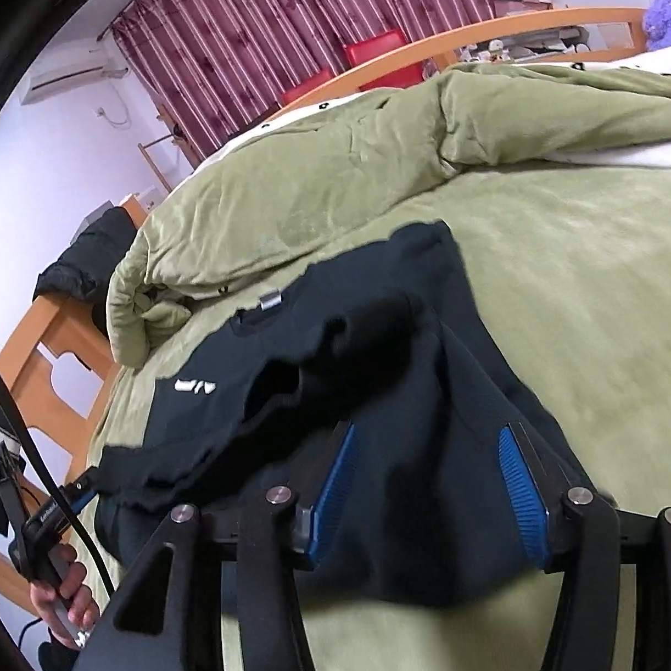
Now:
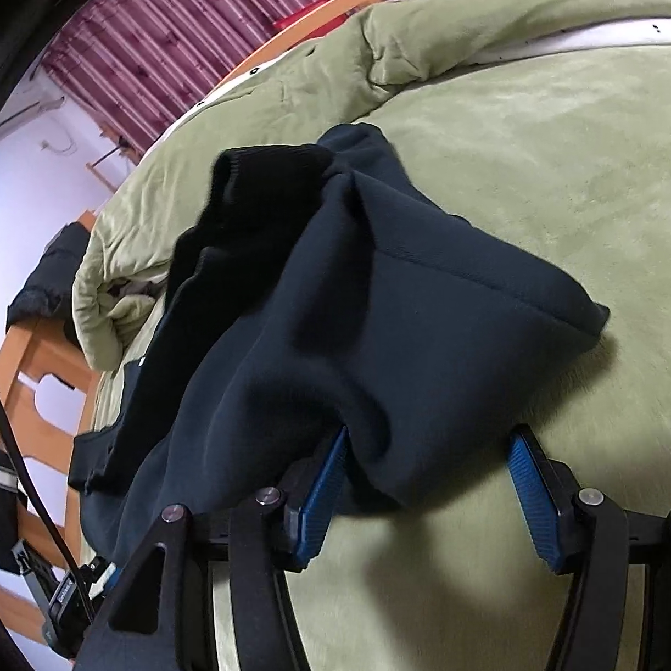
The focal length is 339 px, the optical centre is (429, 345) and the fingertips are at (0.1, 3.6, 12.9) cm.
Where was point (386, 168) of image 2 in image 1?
[456, 288]
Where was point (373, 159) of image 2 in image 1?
[445, 273]
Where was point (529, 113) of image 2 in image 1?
[592, 254]
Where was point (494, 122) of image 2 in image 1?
[560, 255]
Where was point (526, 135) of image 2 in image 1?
[587, 283]
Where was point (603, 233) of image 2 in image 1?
[631, 418]
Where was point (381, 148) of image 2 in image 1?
[452, 261]
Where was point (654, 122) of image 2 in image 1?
out of view
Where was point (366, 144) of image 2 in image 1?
[439, 253]
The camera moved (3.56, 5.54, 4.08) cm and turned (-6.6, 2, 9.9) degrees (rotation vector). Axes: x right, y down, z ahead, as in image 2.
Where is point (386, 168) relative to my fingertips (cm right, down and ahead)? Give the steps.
Same point in image 1: (456, 288)
Lens distortion: too large to triangulate
Depth ≈ 23.2 cm
Right of the camera ≈ -3.3 cm
Down from the camera ≈ -13.4 cm
From the fingertips = (right, down, depth) − fingertips = (-3.3, -13.4, 23.2) − (0.1, 3.6, 12.9) = (-3.4, -17.0, 10.3) cm
Between the fingers? no
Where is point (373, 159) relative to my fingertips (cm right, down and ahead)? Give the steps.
Same point in image 1: (445, 273)
Lens distortion: too large to triangulate
Depth ≈ 23.8 cm
Right of the camera ≈ -4.5 cm
Down from the camera ≈ -14.8 cm
From the fingertips = (right, down, depth) − fingertips = (-4.5, -14.8, 23.8) − (0.1, 3.6, 12.9) = (-4.6, -18.4, 10.9) cm
Between the fingers? no
